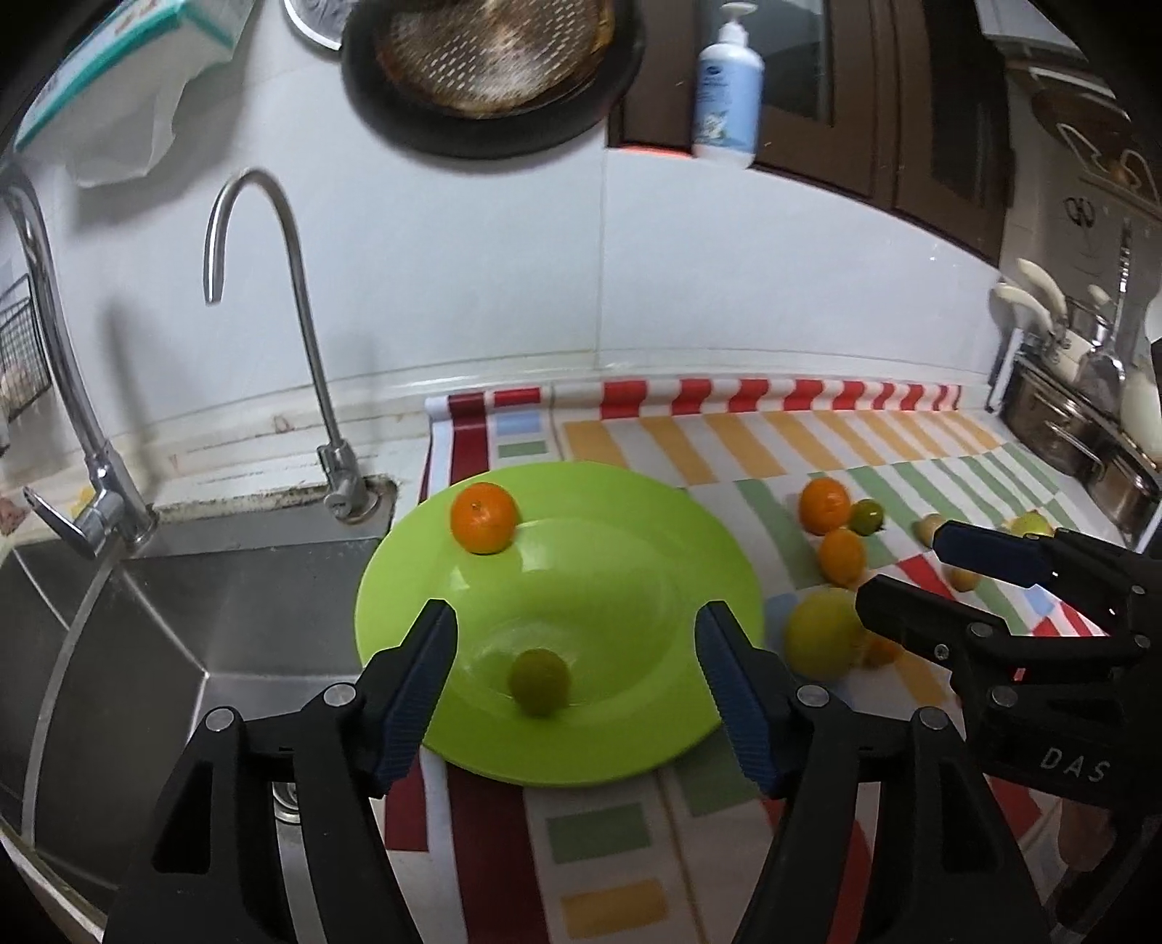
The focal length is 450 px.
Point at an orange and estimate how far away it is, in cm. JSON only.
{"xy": [482, 518], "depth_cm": 25.9}
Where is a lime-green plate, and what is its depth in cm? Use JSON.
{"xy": [602, 573], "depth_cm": 26.0}
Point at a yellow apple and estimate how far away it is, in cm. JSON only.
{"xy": [824, 630], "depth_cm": 18.3}
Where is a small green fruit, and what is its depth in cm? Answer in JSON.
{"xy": [537, 681], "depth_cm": 18.1}
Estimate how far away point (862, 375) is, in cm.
45.5
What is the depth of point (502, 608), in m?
0.238
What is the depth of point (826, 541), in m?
0.255
